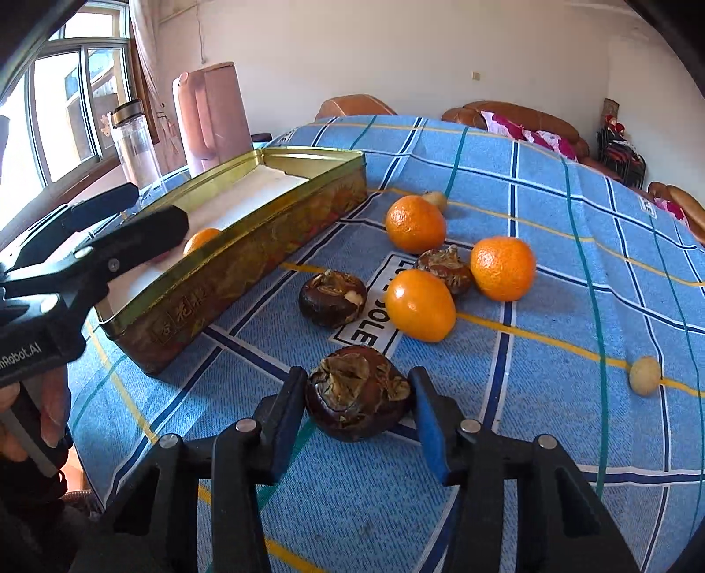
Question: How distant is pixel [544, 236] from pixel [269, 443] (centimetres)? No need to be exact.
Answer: 28 cm or so.

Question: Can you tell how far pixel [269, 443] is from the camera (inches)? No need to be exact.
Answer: 3 in from the camera.

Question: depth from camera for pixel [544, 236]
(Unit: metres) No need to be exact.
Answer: Depth: 0.22 m.

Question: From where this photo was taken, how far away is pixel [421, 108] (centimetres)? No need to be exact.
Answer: Around 204 cm.

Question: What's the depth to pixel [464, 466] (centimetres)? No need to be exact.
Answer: Maybe 6 cm.

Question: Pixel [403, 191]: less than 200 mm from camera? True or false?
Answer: false

